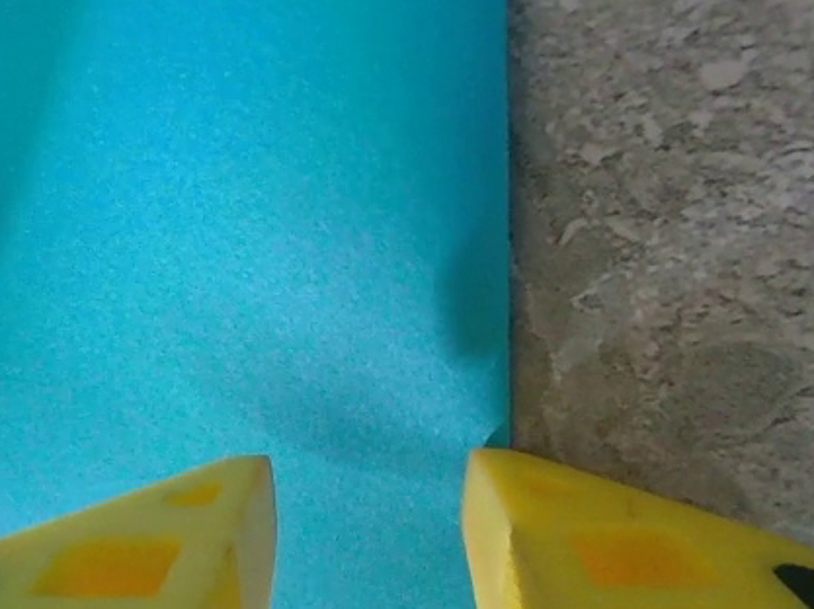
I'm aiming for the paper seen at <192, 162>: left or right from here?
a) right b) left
b)
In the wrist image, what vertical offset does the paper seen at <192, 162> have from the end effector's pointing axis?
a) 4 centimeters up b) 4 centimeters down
a)
